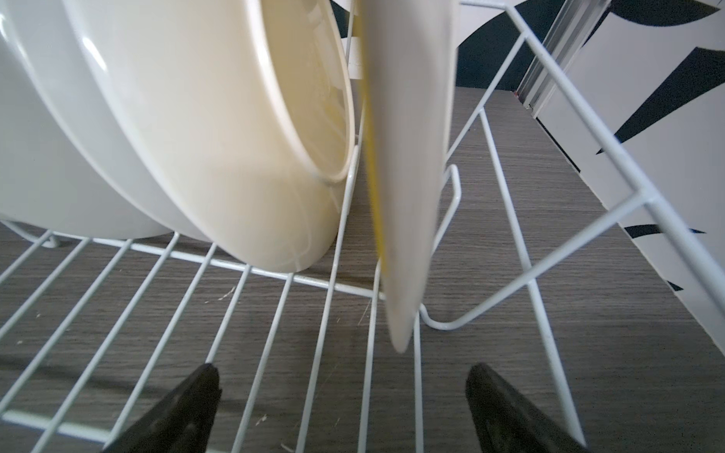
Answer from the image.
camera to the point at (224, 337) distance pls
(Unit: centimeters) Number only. 14.7
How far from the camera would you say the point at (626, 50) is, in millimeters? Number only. 316
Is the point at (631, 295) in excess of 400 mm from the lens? no
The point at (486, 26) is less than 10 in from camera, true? no
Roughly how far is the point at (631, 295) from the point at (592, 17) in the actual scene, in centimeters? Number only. 34.3
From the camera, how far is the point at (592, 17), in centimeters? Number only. 35.3
